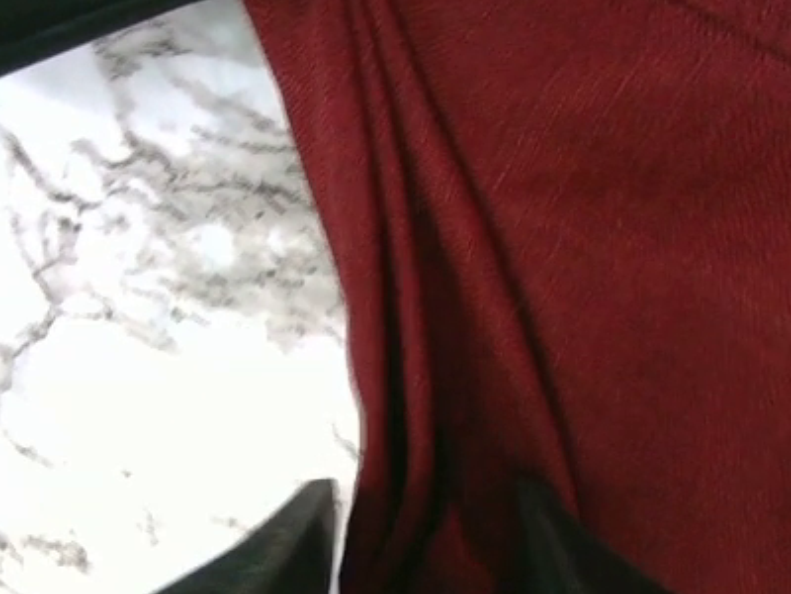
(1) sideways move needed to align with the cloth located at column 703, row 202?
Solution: 2 in right
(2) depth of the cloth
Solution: approximately 5 in
